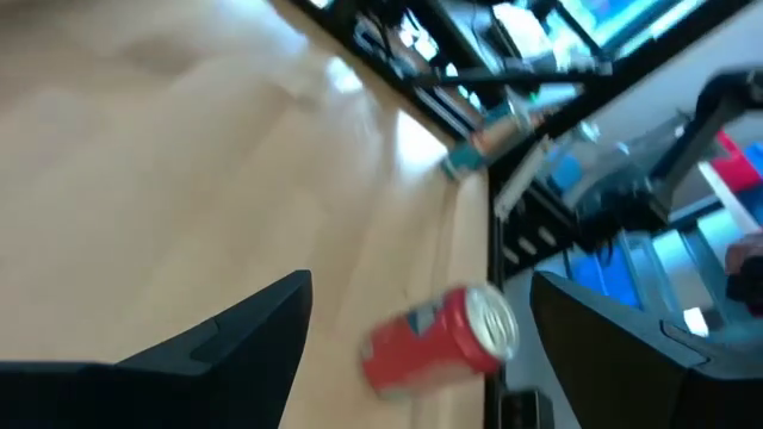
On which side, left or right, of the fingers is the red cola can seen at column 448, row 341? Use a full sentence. With the gripper as reference, the red cola can seen at column 448, row 341 sits to the right.
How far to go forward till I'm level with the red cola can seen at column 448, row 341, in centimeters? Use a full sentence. The forward distance from the fingertips along the gripper's axis to the red cola can seen at column 448, row 341 is 12cm.
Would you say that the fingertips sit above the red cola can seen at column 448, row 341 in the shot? Yes.
